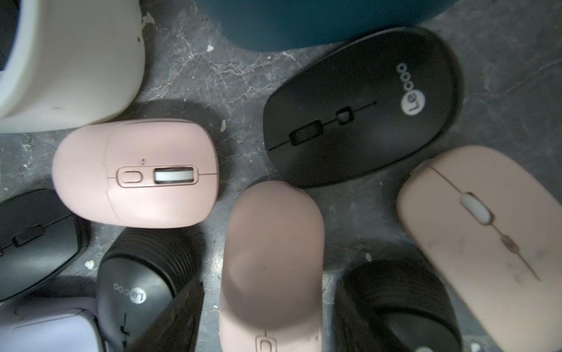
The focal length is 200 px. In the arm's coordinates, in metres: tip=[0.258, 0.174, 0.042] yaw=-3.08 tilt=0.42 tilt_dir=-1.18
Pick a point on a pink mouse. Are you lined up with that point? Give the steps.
Pink mouse: pixel (274, 259)
Going straight down, the gripper lands at: (272, 288)
Gap right in the picture: about 0.001 m
Gap up in the picture: about 0.013 m
Picture right, in the arm's axes = (cos(yaw), sin(yaw)) = (cos(-3.08), sin(-3.08)) = (-0.998, -0.062)
Picture up, in the arm's axes = (-sin(yaw), cos(yaw)) = (0.062, -0.998)
Move = gap right * picture right + gap up * picture up = 0.001 * (-0.998, -0.062) + 0.013 * (0.062, -0.998) = (0.000, -0.013) m
Target = tip + move = (0.258, 0.174) + (0.000, -0.013) = (0.258, 0.161) m
Length of the move = sqrt(0.000^2 + (-0.013)^2) = 0.013 m
Lined up (within 0.02 m)? 0.013 < 0.02, so yes
